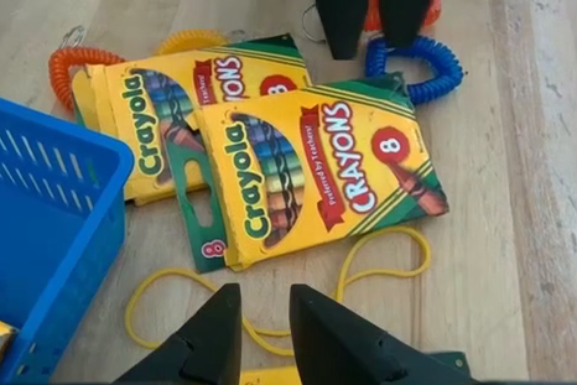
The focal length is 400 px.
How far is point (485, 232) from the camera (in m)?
0.179
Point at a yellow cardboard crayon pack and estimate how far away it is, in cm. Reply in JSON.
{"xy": [321, 165], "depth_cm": 16.9}
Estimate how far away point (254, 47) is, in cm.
19.6
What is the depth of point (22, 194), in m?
0.185
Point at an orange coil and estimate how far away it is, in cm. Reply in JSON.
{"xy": [71, 56], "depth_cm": 20.5}
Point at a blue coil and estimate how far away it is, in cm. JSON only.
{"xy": [429, 50], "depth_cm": 21.5}
